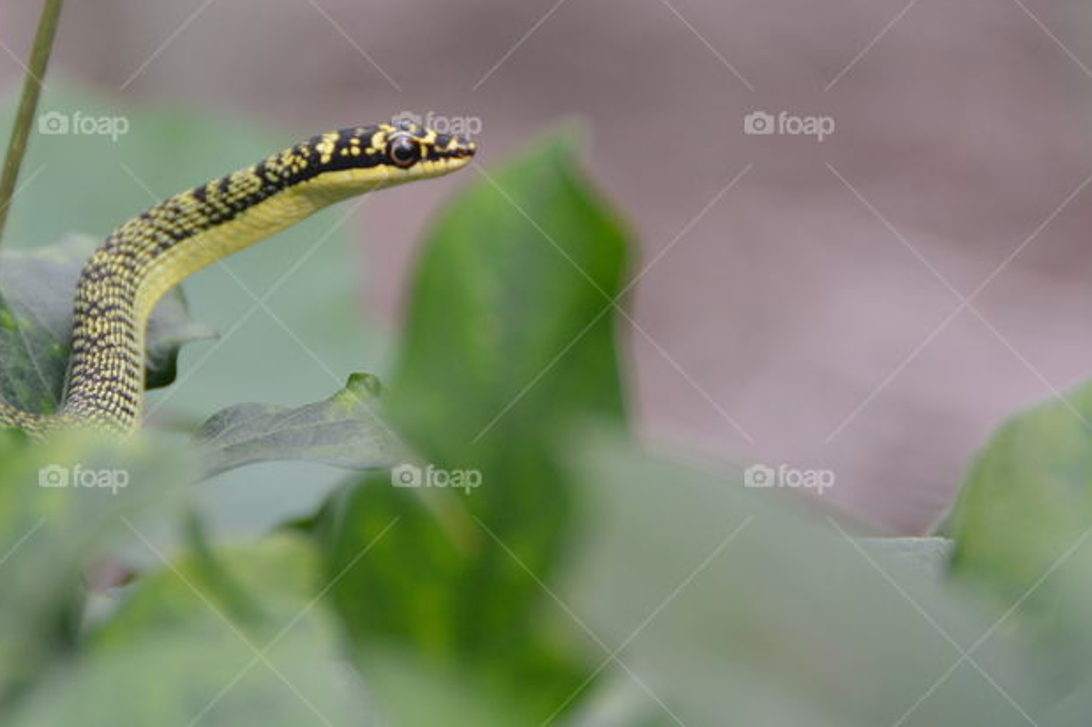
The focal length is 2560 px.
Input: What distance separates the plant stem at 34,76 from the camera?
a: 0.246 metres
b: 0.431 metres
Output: b: 0.431 metres
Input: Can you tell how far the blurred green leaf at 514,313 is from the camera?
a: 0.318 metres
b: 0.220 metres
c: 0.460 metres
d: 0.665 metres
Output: a: 0.318 metres
